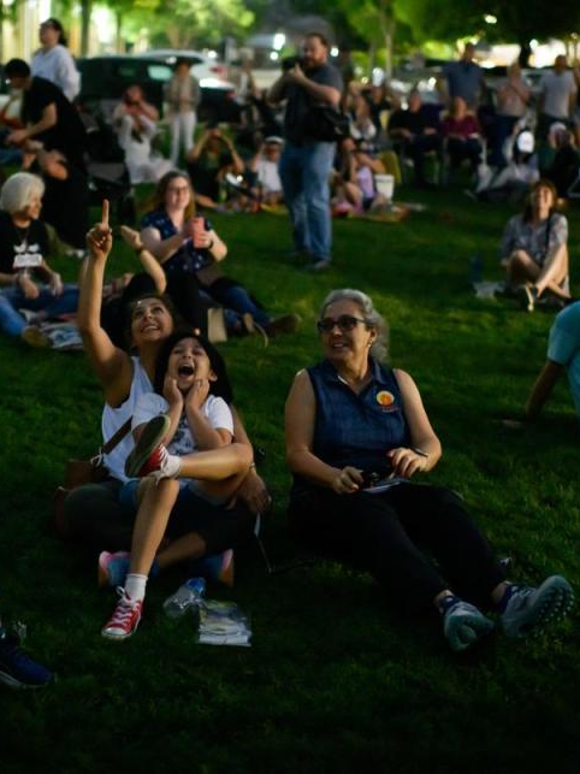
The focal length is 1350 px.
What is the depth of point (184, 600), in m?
5.500
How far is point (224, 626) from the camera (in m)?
5.324
